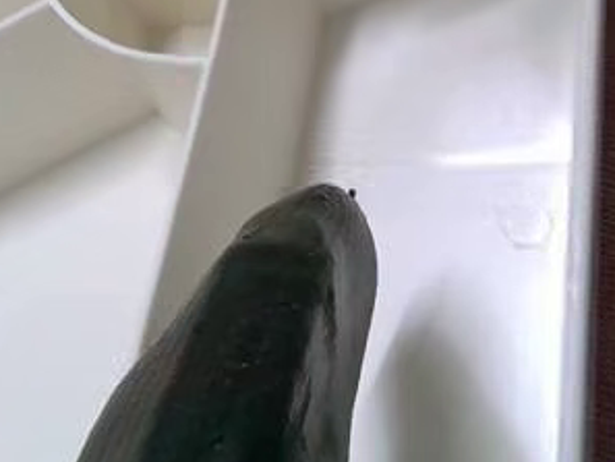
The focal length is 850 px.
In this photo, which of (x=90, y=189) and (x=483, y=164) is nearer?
(x=483, y=164)

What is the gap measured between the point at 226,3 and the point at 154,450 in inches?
3.76

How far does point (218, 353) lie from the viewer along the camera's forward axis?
6.7 centimetres

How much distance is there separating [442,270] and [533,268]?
0.047 ft

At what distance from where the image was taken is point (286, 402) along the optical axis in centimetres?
6.4

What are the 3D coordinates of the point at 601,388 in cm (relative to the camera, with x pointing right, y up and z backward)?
(4.2, -2.3, -11.7)

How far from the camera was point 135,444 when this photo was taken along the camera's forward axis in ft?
0.207

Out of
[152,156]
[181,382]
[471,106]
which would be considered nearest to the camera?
[181,382]

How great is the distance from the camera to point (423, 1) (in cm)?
14.8

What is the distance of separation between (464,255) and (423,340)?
0.58 inches

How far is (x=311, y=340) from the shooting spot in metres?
0.070

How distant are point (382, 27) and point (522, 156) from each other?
0.126 feet

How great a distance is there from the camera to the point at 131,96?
0.538ft

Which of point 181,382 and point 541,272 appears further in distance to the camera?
point 541,272

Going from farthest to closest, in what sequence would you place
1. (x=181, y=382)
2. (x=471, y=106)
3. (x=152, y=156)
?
(x=152, y=156) > (x=471, y=106) > (x=181, y=382)

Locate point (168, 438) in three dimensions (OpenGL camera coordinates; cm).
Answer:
(-0.9, -1.4, -6.2)

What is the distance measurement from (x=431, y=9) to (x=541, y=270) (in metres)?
0.054

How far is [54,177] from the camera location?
0.566ft

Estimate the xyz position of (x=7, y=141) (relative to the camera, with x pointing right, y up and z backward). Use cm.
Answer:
(-5.5, 1.7, -16.6)

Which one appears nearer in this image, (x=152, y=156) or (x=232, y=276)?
(x=232, y=276)

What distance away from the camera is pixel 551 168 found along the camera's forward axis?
0.420 feet

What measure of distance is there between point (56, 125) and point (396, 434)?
8.9 centimetres

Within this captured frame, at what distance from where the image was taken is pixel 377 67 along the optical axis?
150 millimetres
